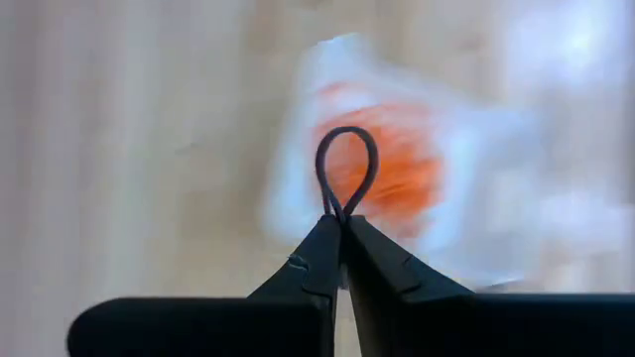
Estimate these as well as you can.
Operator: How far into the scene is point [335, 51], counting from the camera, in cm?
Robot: 29.3 cm or so.
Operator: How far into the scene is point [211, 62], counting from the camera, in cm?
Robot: 26.9 cm or so.
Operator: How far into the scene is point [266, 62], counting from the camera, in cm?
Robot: 27.8 cm or so.
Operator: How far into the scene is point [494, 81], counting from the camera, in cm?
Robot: 32.9 cm or so.
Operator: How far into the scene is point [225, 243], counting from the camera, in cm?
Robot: 26.9 cm or so.
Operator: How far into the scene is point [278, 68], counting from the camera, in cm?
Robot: 28.1 cm or so.
